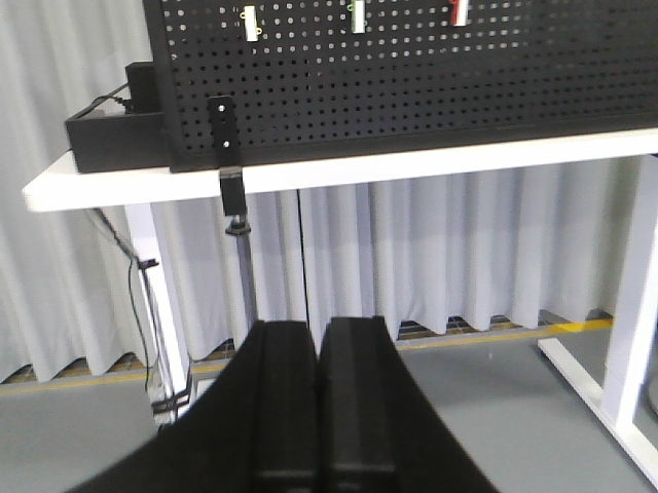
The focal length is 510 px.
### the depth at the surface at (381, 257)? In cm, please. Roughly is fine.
152 centimeters

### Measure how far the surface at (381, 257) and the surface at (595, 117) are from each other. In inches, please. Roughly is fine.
34 inches

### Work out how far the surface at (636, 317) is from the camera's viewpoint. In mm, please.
1148 millimeters

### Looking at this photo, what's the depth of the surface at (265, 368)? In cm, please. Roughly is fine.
10 centimeters

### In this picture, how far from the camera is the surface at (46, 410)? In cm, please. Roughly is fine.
147 centimeters

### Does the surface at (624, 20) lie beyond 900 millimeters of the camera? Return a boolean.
false

